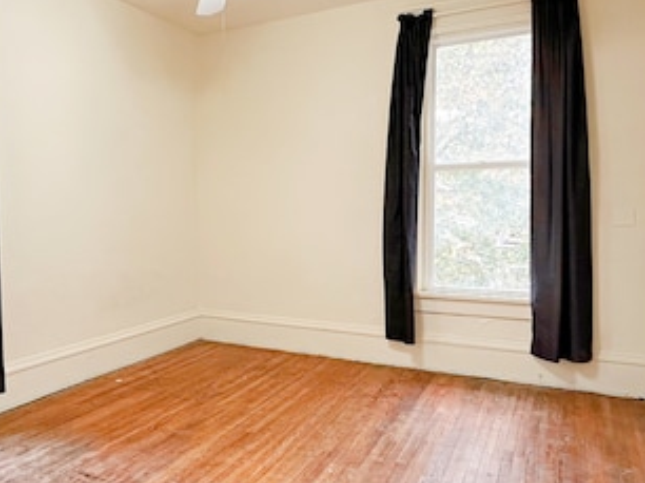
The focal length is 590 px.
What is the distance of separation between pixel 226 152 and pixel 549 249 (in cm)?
255

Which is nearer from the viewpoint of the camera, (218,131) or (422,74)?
(422,74)

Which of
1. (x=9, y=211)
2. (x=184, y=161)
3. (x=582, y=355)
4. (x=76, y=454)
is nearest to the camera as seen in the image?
(x=76, y=454)

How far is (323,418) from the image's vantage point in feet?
11.0

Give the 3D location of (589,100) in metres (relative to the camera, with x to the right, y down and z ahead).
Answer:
(1.58, -0.87, 3.98)

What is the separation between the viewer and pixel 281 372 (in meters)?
4.22

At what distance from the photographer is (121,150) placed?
4.12m

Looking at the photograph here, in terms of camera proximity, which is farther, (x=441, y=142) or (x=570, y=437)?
(x=441, y=142)

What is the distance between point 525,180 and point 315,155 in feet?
4.92

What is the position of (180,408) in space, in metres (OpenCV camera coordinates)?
(-0.86, 0.98, 3.40)

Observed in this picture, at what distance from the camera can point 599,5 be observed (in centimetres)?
394

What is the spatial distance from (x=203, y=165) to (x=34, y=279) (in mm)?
2029

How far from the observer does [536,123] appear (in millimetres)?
3981

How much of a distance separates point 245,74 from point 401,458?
3273 millimetres

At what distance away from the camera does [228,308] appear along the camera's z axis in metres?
5.04

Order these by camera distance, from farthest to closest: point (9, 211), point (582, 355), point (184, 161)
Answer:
point (184, 161), point (582, 355), point (9, 211)

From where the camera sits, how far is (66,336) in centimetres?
363

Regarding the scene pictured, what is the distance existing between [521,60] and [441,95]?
53 centimetres

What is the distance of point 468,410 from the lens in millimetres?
3629

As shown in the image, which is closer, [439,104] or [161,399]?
[161,399]

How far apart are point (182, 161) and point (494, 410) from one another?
9.79 feet

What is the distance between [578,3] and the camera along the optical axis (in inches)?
156

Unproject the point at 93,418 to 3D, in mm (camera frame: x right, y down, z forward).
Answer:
(-1296, 996, 3141)
